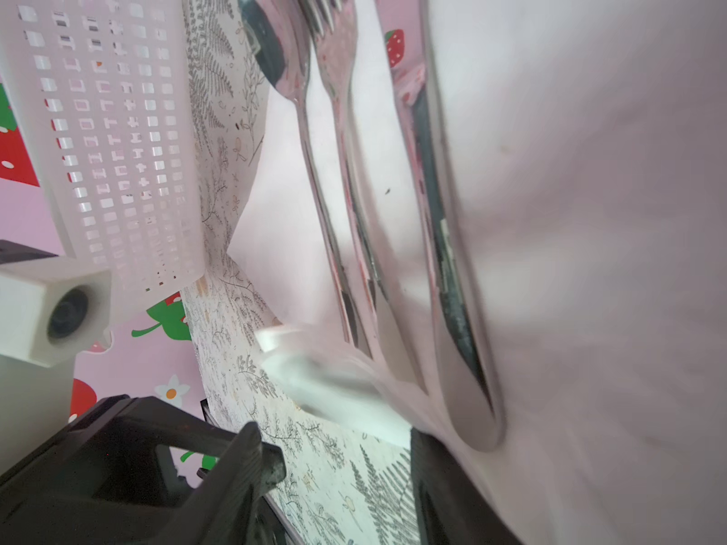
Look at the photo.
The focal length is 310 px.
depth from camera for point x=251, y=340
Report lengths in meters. ~0.260 m
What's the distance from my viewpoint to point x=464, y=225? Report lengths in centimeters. ~8.4 cm
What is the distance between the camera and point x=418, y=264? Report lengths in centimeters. ~9.9 cm
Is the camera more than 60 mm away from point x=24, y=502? yes
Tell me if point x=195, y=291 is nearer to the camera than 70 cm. yes
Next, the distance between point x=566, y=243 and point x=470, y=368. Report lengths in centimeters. ~4.1 cm
